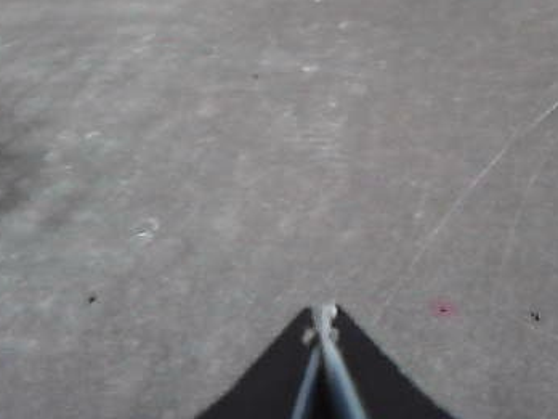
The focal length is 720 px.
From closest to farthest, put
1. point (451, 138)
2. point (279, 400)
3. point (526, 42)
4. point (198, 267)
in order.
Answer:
point (279, 400)
point (198, 267)
point (451, 138)
point (526, 42)

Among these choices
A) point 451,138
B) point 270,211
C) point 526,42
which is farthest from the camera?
point 526,42

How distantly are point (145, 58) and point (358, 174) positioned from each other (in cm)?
25.1

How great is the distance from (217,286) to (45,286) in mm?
83

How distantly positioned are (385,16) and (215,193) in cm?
27.0

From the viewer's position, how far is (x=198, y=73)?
1.767 feet

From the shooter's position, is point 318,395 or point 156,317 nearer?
point 318,395

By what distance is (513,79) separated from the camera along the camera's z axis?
464 millimetres

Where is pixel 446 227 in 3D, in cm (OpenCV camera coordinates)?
(8.1, 0.9, 34.6)

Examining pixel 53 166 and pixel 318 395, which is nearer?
pixel 318 395

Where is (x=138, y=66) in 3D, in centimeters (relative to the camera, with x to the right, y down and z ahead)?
(-10.8, -11.0, 56.1)

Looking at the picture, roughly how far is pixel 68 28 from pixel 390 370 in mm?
619

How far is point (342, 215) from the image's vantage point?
366 mm

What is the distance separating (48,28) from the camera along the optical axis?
0.658m

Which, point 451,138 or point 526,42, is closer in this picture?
point 451,138

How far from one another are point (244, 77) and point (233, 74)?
12 mm

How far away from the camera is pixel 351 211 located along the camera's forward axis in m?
0.368

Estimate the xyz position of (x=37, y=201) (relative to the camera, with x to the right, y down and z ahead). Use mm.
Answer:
(-135, -5, 415)

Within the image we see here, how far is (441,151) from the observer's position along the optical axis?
40.4 centimetres

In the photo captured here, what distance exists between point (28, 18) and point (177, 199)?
0.386m

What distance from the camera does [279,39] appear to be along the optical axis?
1.883ft

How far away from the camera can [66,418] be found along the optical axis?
0.284 meters

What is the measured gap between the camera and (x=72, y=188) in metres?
0.422
